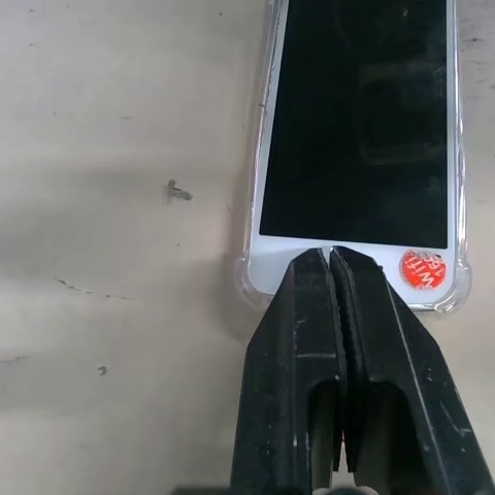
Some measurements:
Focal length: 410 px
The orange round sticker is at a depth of 4 inches.
